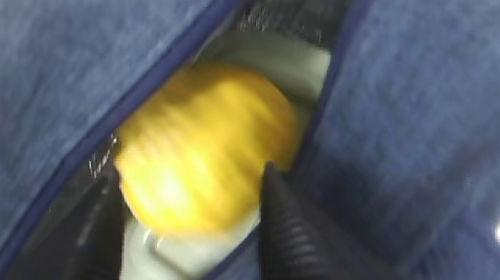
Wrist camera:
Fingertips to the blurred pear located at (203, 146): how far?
1.5 cm
